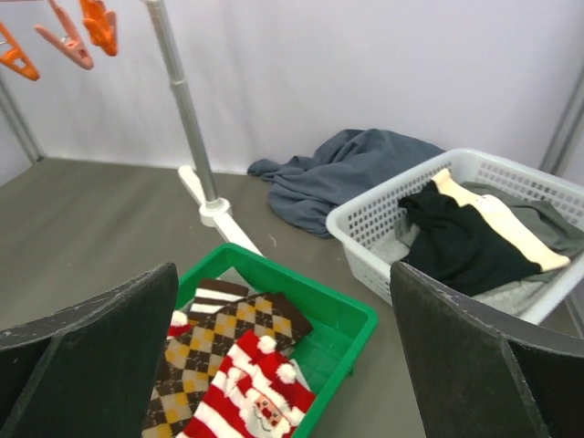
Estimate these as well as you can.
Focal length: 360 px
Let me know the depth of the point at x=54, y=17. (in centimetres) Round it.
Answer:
71 cm
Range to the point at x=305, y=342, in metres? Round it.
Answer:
0.45 m
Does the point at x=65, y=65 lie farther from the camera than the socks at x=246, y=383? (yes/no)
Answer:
yes
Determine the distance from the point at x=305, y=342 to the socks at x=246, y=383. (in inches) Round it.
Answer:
4 in
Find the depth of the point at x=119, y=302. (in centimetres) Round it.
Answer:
10 cm
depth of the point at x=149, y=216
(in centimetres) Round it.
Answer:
69 cm
